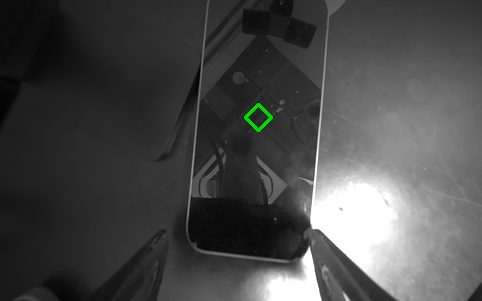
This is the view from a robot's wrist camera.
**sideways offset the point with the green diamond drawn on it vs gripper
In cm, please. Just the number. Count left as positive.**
-1.3

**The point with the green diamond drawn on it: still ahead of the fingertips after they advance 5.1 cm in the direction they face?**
No

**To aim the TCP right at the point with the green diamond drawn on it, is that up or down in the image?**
up

